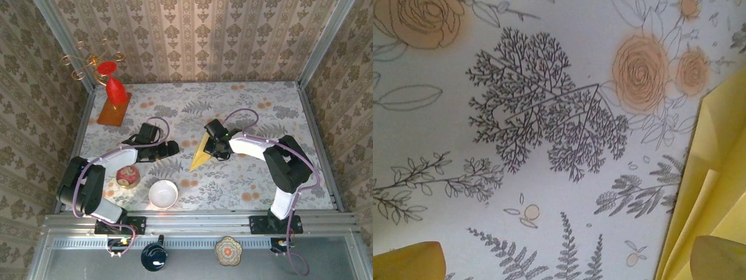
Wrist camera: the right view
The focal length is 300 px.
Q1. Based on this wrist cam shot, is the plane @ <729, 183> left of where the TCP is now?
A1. No

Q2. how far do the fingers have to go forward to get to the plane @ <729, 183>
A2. Approximately 7.7 centimeters

